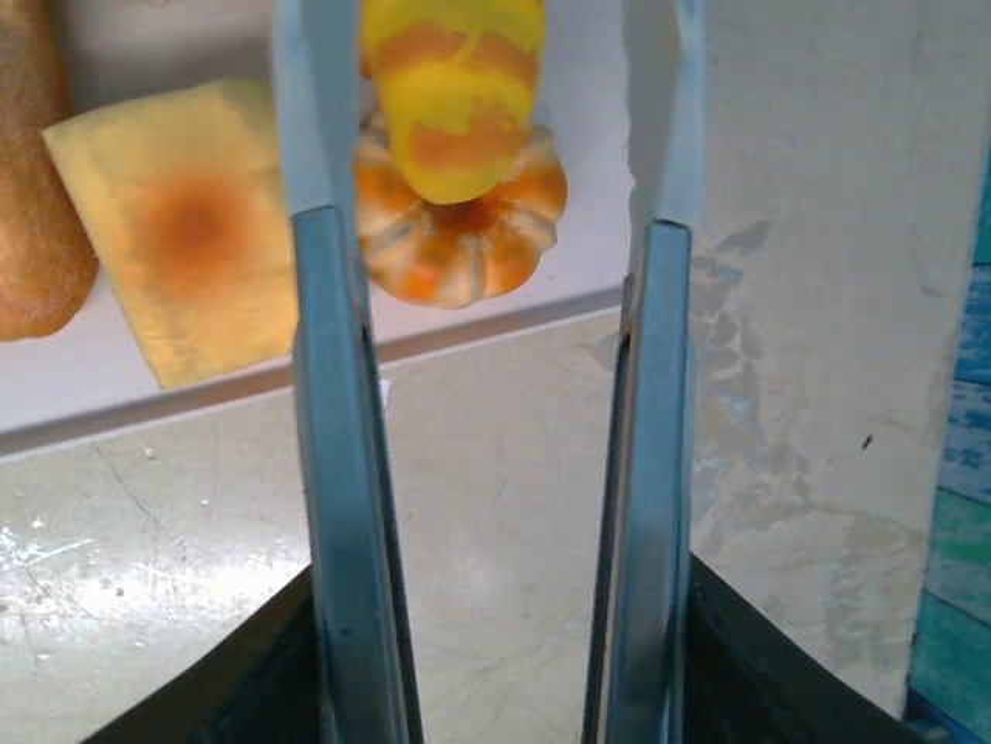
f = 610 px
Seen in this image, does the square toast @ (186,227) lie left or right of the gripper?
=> Left
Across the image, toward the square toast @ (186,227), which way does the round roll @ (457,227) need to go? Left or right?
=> Left
